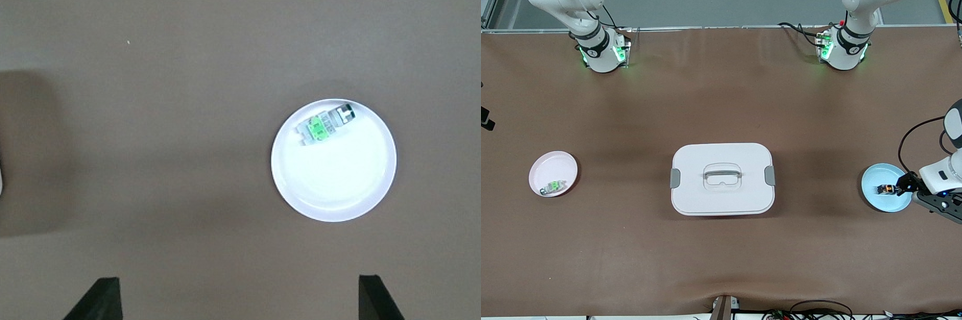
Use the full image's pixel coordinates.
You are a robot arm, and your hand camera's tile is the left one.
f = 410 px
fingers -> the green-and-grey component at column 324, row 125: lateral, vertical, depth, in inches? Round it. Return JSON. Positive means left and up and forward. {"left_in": -4, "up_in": 1, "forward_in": 16}
